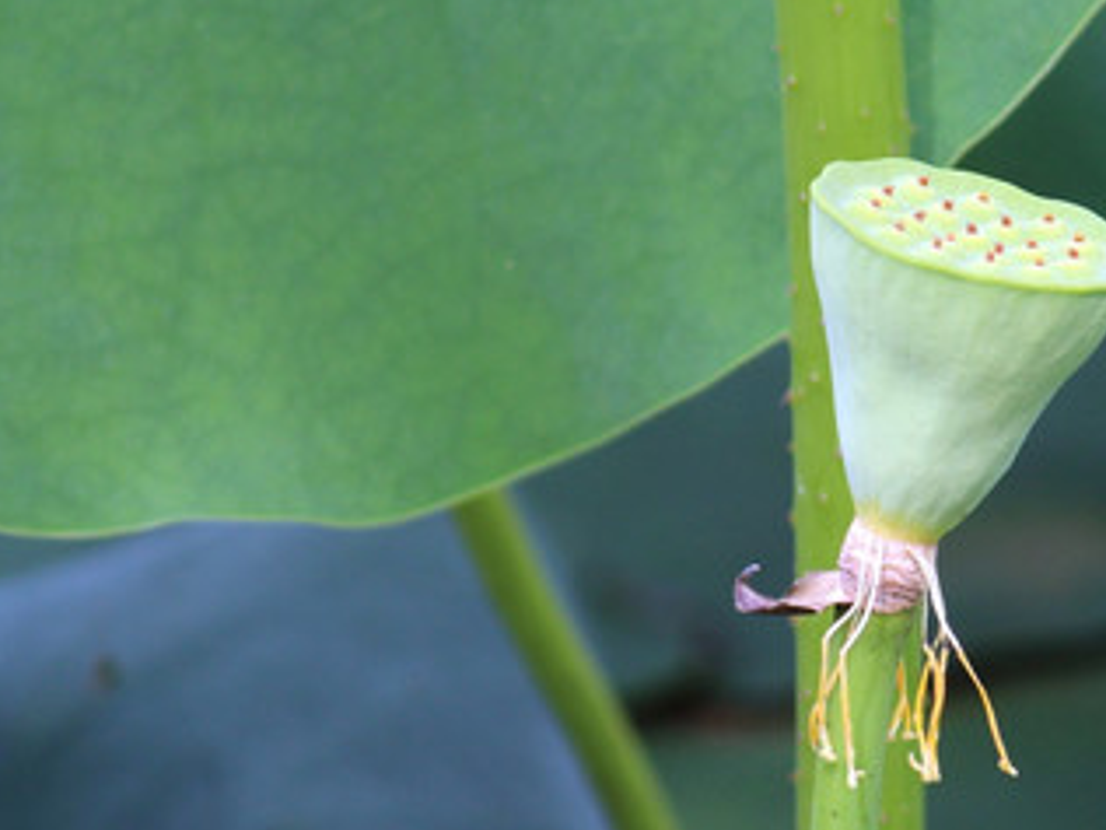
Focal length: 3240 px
The pink petal remnant sits 65.2 centimeters from the camera.
The width of the lotus seed pod near <950, 327> is 7.2 centimeters.
The depth of the flat top of seed pod near <974, 225> is 63.8 centimeters.
The camera is separated from the lotus seed pod near <950, 327> by 62.3 centimeters.
The straight-line distance between the lotus seed pod near <950, 327> and the flat top of seed pod near <974, 225> is 2.6 centimeters.
